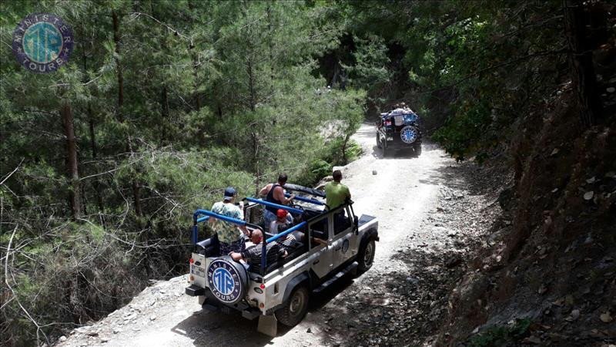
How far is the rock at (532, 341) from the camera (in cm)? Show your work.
Endpoints: (520, 342), (542, 342)
Physical span ≈ 20.0 cm
Apparent span = 542 - 520 = 22 px
Focal length ≈ 480 px
Depth = focal length · physical span / apparent span = 480 · 20.0 / 22 = 436.4 cm
